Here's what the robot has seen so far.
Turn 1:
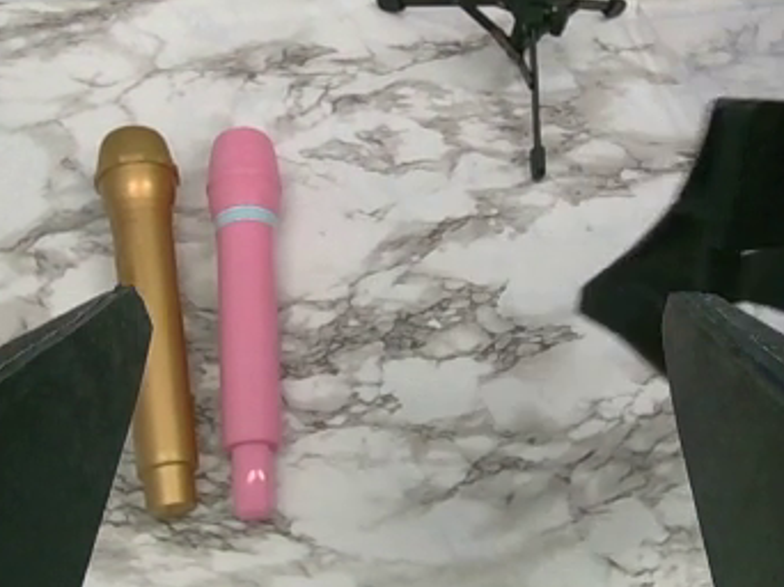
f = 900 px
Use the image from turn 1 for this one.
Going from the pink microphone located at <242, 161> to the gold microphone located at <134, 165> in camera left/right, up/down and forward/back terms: 0.060 meters left, 0.003 meters down and 0.016 meters back.
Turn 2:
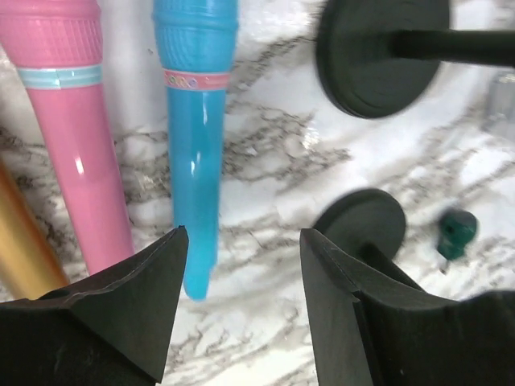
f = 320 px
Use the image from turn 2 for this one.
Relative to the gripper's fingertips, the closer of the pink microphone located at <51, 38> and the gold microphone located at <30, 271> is the pink microphone.
